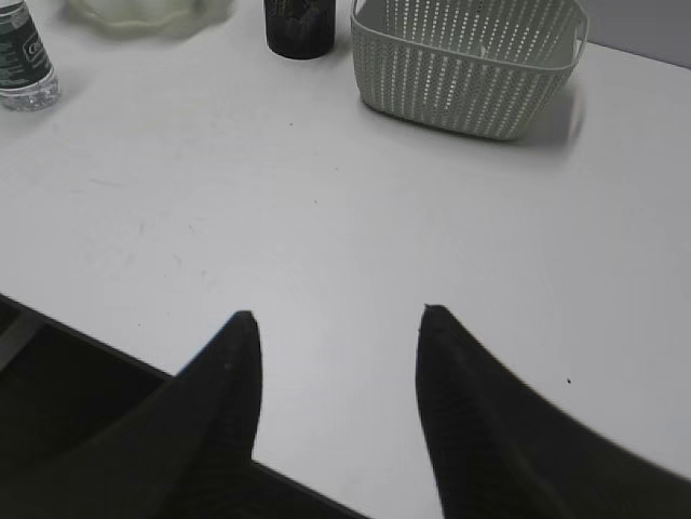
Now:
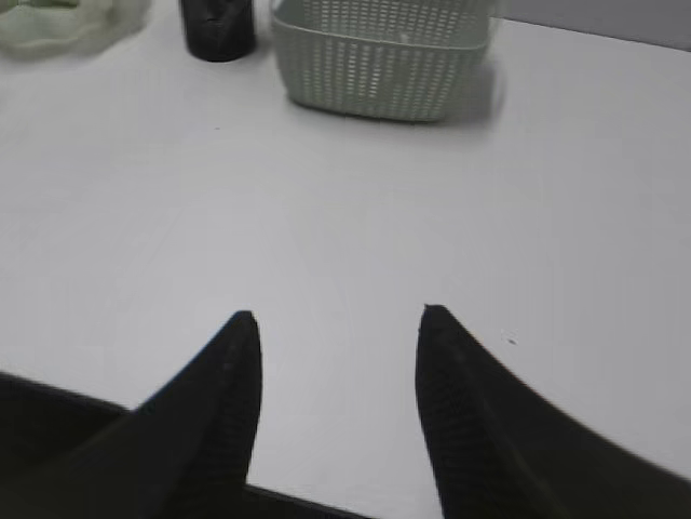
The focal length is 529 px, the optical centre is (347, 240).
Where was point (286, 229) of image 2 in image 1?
[344, 232]
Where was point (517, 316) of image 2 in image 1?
[572, 351]
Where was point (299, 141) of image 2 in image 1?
[366, 145]
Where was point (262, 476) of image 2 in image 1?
[294, 474]
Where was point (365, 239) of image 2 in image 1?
[421, 251]
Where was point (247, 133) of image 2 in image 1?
[316, 132]
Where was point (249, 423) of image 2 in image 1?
on the gripper
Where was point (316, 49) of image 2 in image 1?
[393, 55]
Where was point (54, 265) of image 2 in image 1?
[120, 238]
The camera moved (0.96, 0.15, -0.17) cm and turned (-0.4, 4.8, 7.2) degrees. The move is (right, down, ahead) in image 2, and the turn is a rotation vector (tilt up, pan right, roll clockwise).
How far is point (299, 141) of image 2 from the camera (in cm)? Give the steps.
Match in image 1: (366, 145)
Lens distortion: small
Without the rotation = (366, 145) rotated by (0.4, -4.8, -7.2) degrees = (309, 142)
Parallax in x = 309 − 299 = 10 px
Pixels from centre = 309 − 347 = -38 px
Depth = (focal length × move right − pixels from centre × move ahead) ÷ parallax = (529 × 0.96 − (-38) × (-0.17)) ÷ 10 = (507.84 − 6.46) ÷ 10 = 501.38 ÷ 10 = 50.1 cm
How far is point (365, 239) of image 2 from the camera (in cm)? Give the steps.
Match in image 1: (421, 251)
Lens distortion: small
Without the rotation = (421, 251) rotated by (0.4, -4.8, -7.2) degrees = (377, 241)
Parallax in x = 377 − 365 = 12 px
Pixels from centre = 377 − 347 = 30 px
Depth = (focal length × move right − pixels from centre × move ahead) ÷ parallax = (529 × 0.96 − 30 × (-0.17)) ÷ 12 = (507.84 − (-5.1)) ÷ 12 = 512.94 ÷ 12 = 42.7 cm
